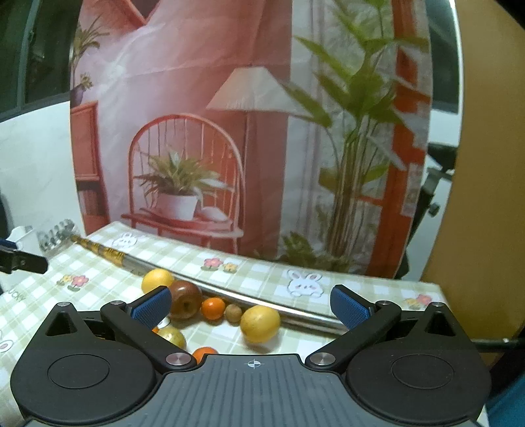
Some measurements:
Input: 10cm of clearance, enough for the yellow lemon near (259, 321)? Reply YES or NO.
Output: YES.
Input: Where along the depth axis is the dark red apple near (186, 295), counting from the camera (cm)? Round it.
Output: 36cm.
